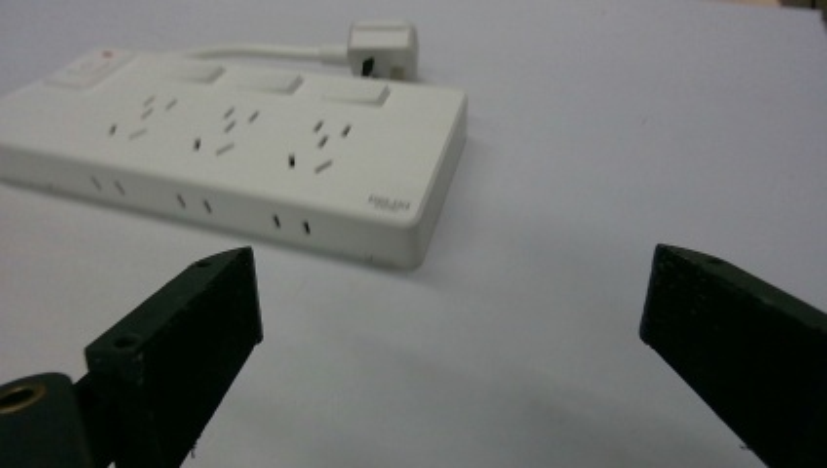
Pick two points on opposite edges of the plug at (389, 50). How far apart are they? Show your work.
Real size ≈ 3.6 cm
Endpoints: (348, 50), (418, 50)
Size in pixels = 418 - 348 = 70 px
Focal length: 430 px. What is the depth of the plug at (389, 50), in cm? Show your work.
Distance = focal length * real size / size in pixels = 430 * 3.6 / 70 = 22.1 cm
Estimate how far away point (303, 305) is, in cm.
14.8
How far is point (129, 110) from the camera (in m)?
0.191
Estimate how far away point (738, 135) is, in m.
0.200
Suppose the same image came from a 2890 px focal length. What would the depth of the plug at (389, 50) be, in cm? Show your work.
Distance = focal length * real size / size in pixels = 2890 * 3.6 / 70 = 148.6 cm
